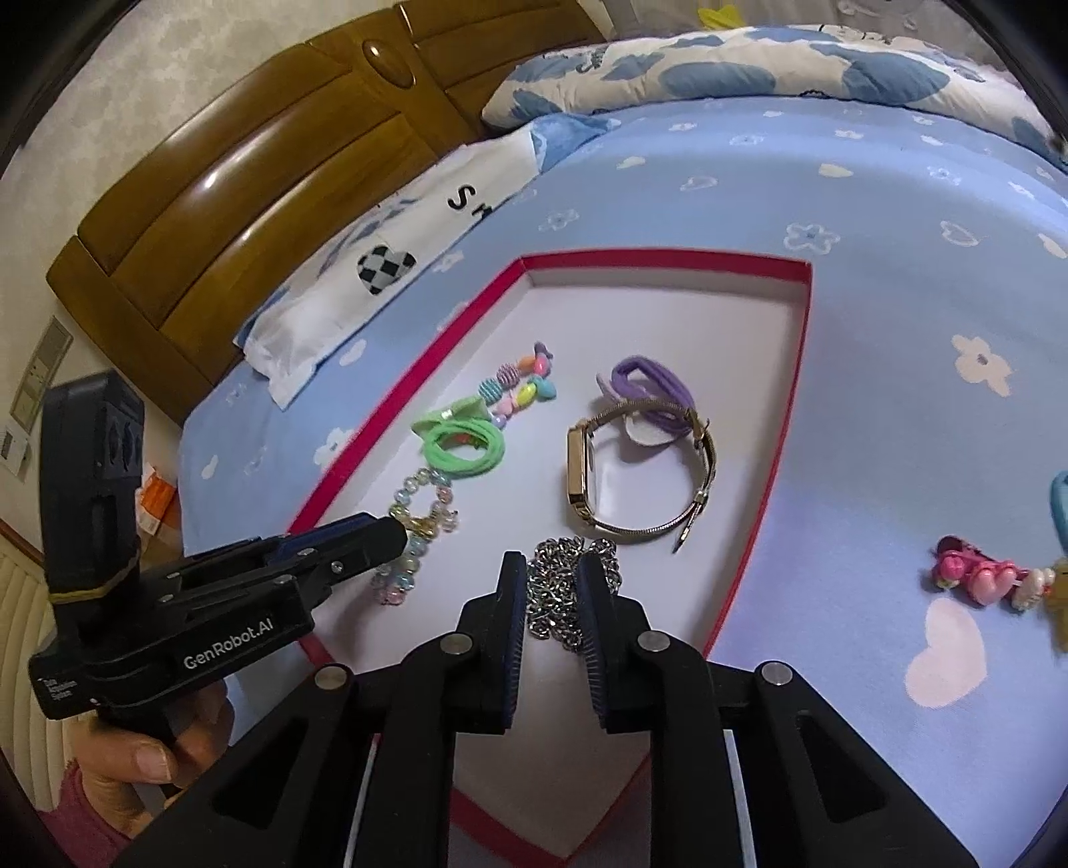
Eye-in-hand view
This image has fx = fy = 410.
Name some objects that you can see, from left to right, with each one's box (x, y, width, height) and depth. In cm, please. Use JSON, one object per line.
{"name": "white blue pillow", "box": [234, 114, 377, 295], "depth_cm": 43.0}
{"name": "white red-edged box", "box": [292, 249, 520, 617], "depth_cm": 19.7}
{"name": "green hair tie", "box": [420, 419, 85, 58], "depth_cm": 21.2}
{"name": "colorful bead bracelet", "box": [478, 342, 79, 87], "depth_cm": 23.5}
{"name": "silver metal chain", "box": [526, 537, 96, 116], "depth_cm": 14.9}
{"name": "gold wristwatch", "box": [566, 399, 150, 154], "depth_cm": 15.4}
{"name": "purple hair tie", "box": [611, 355, 83, 82], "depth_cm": 18.3}

